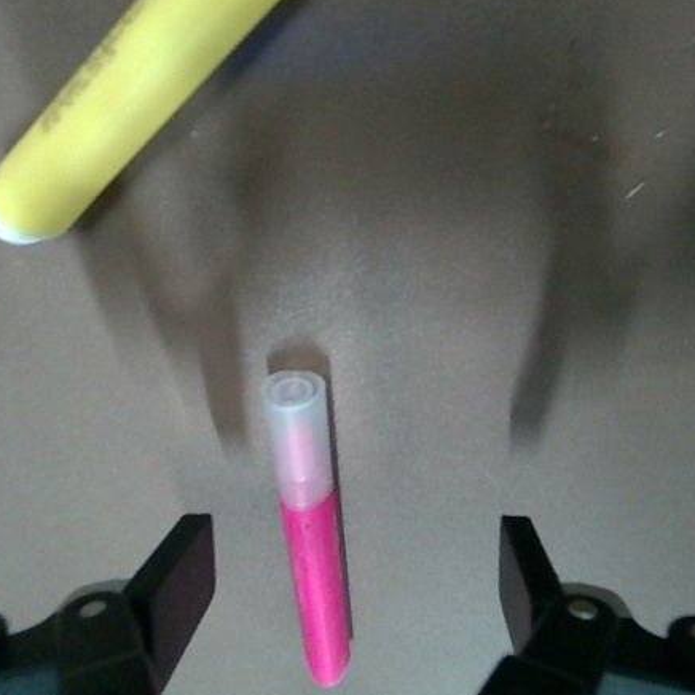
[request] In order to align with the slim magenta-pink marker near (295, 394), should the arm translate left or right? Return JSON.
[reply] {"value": "left"}
